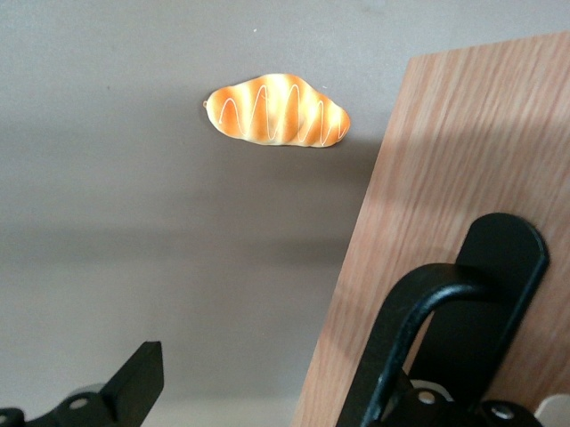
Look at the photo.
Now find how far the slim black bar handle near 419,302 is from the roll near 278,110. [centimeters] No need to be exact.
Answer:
about 23 cm
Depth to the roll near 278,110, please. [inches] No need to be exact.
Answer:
about 12 in
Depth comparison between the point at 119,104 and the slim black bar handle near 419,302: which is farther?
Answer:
the point at 119,104
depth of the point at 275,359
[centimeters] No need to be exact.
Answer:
about 44 cm
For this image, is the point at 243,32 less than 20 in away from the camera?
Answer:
yes
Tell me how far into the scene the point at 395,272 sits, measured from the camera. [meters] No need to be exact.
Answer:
about 0.17 m
